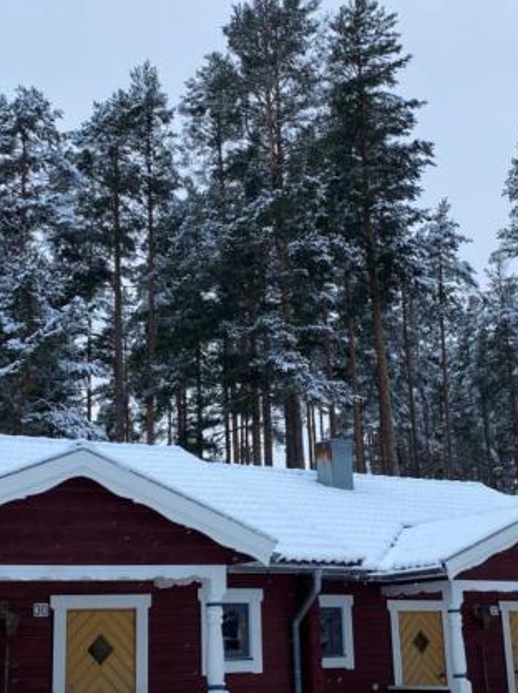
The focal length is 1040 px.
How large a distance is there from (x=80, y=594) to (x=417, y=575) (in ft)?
17.5

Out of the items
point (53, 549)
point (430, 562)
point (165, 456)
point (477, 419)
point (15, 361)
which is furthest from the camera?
point (477, 419)

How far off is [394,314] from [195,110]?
13.5 m

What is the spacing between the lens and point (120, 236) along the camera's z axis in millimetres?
32435

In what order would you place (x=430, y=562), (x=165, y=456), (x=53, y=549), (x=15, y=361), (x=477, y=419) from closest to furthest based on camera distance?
(x=53, y=549)
(x=430, y=562)
(x=165, y=456)
(x=15, y=361)
(x=477, y=419)

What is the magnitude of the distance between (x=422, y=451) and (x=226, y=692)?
4122cm

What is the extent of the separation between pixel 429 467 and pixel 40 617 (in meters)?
41.3

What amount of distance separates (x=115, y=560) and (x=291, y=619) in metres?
3.99

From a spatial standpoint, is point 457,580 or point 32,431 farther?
point 32,431

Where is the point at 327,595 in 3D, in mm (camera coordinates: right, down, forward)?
(1110, 3994, 16801)

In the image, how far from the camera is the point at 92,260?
1293 inches

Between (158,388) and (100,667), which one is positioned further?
(158,388)

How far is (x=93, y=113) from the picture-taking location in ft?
113

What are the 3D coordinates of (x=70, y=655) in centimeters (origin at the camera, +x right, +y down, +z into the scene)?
(-250, 410, 1403)

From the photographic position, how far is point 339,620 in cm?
1707

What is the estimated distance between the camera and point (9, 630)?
13488 mm

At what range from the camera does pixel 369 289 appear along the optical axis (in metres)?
30.5

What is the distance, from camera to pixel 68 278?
32855mm

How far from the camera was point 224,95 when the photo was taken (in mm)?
31676

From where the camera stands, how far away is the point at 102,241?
32393 mm

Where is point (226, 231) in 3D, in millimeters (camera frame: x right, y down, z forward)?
(-953, -3400, 30830)

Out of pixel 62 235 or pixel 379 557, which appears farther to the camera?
pixel 62 235

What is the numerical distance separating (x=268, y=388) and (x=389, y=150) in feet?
25.7
